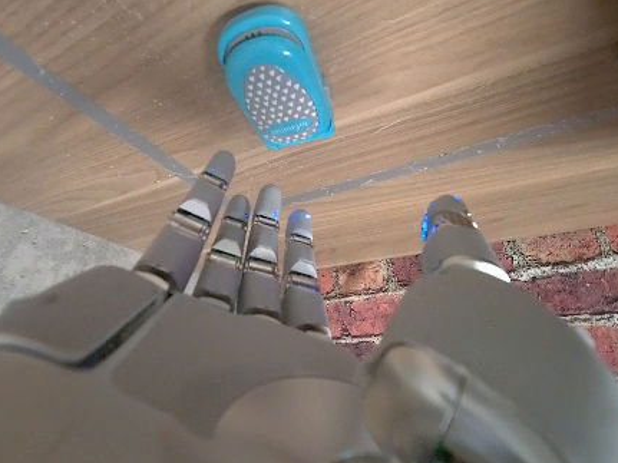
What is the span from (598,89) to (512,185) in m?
0.122

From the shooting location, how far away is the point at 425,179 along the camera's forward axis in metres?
0.329

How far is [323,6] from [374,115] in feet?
0.293

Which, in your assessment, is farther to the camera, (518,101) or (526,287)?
(526,287)

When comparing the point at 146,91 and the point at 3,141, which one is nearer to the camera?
the point at 146,91

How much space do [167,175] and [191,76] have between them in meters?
0.125

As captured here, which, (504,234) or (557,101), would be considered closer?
(557,101)

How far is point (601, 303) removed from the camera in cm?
43.0

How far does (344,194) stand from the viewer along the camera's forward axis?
35.2 cm

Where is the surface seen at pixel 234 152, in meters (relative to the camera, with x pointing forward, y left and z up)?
(0.282, 0.067, 0.064)

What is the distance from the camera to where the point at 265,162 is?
29.7 centimetres

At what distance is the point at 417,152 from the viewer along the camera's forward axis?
0.952 ft

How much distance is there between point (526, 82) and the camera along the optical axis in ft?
0.737

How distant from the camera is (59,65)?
198mm

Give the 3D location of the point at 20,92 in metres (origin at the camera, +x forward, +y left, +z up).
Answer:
(0.215, 0.201, 0.089)

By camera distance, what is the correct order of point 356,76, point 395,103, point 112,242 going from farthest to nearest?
point 112,242 > point 395,103 > point 356,76

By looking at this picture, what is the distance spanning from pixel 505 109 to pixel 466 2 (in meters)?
0.099

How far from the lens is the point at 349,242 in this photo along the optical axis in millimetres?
482

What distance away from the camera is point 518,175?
32.7cm

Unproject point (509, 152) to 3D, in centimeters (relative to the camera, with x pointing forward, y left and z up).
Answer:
(29.4, -17.8, 6.5)

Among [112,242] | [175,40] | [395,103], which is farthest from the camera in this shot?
[112,242]

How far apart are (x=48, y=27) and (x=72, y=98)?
53 millimetres

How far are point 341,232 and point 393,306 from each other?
178 mm
